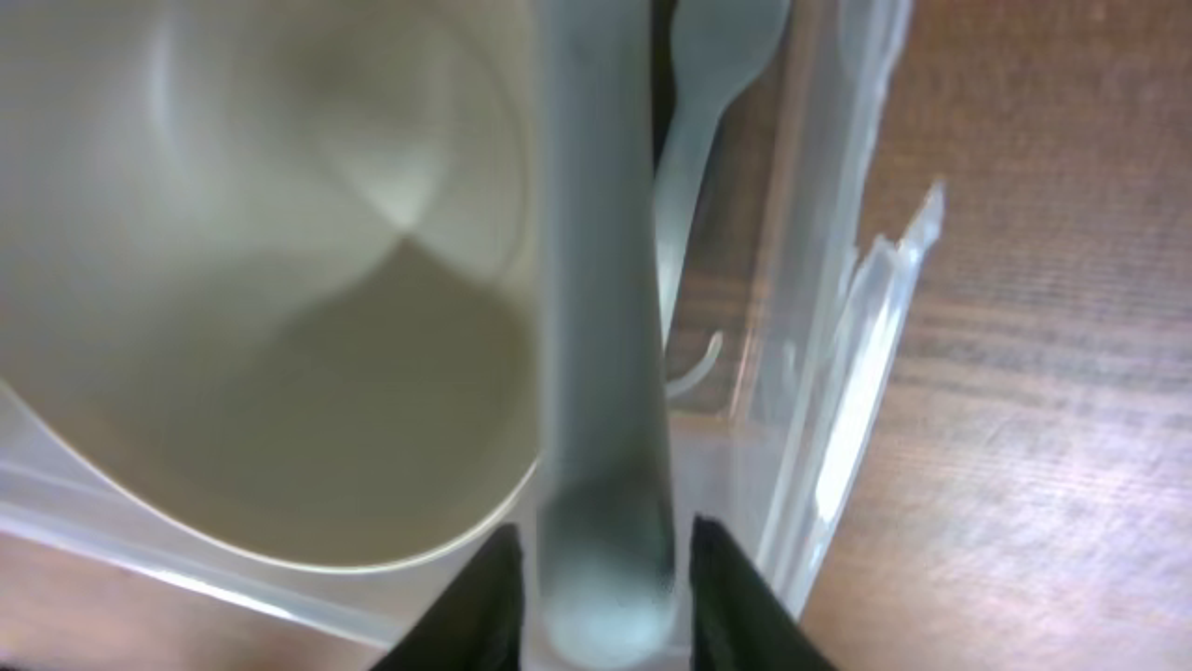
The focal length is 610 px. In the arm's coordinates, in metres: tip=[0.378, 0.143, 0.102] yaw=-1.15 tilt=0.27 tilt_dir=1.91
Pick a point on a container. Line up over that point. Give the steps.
Container: at (801, 308)
Where the gripper would land: (589, 555)
Offset right in the image ≈ 0.035 m
Offset up in the image ≈ 0.005 m
Image right, in the arm's axes = (cos(yaw), sin(yaw)) = (cos(-1.15), sin(-1.15)) = (0.408, -0.913)
Image up, in the arm's axes = (-sin(yaw), cos(yaw)) = (0.913, 0.408)
Move = offset right × image right + offset up × image up = 0.035 × (0.408, -0.913) + 0.005 × (0.913, 0.408) = (0.019, -0.030) m
Target = tip + move = (0.378, 0.143) + (0.019, -0.030) = (0.397, 0.113) m
Length of the move = √(0.019² + (-0.030)²) = 0.036 m
Lined up to begin with (within 0.02 m)? 0.036 ≥ 0.02, so no
